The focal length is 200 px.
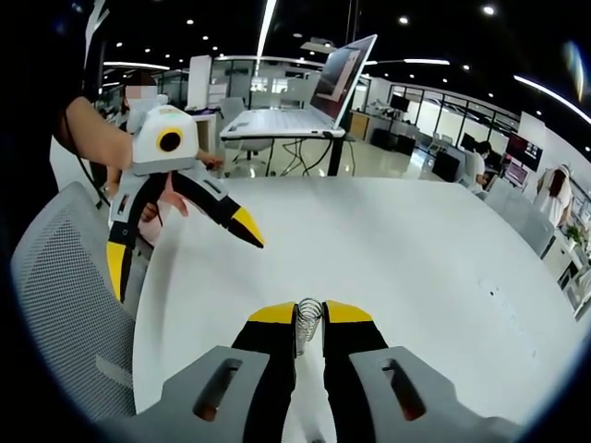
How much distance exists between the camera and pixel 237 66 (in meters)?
3.932

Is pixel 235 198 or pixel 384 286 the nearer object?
pixel 384 286

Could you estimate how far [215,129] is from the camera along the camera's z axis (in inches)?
66.21

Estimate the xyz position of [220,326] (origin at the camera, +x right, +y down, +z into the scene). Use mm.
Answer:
(-95, 123, 184)

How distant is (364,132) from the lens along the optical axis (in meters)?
4.543

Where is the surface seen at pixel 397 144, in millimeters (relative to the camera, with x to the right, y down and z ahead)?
(2398, -1899, 4367)

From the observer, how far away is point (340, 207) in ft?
1.399

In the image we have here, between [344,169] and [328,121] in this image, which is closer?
[328,121]

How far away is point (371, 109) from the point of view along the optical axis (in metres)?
4.608

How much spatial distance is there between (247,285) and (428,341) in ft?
0.835

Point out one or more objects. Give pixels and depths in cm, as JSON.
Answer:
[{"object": "coil", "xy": [308, 319], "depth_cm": 11.6}]

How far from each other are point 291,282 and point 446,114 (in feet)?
20.584

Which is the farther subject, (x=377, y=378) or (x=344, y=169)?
(x=344, y=169)

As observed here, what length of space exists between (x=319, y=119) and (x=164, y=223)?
43.9 centimetres

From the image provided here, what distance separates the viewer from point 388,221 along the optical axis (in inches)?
15.91

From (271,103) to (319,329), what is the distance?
17.594 feet

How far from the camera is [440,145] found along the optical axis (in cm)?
389.3

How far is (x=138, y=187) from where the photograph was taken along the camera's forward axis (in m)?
0.141
